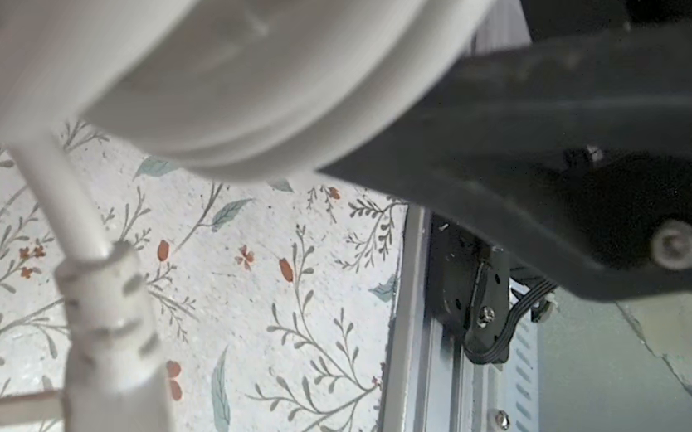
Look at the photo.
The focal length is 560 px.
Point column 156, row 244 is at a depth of 0.204 m.
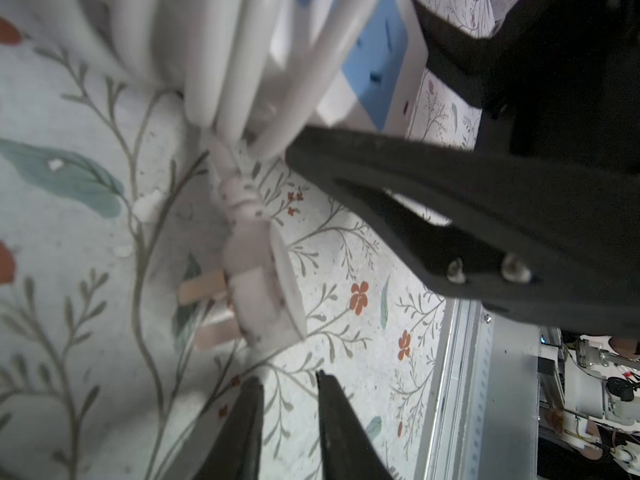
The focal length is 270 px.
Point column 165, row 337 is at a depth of 0.073 m.
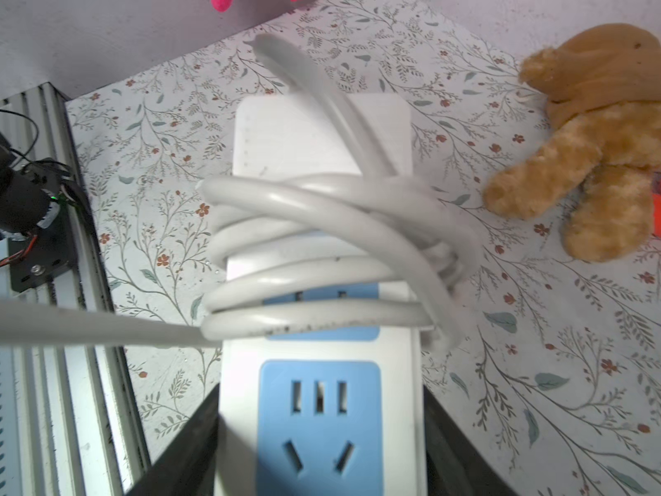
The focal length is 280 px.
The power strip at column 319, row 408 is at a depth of 0.075 m.
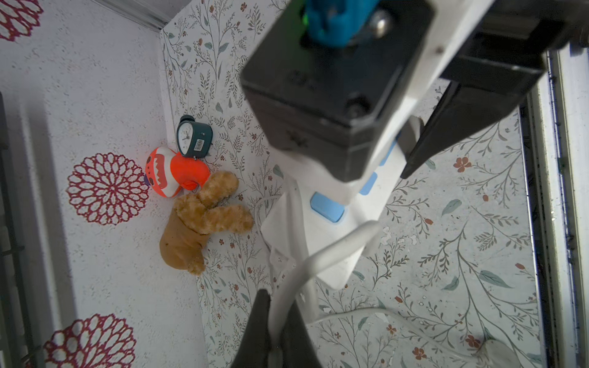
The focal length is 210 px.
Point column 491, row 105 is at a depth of 0.087 m.
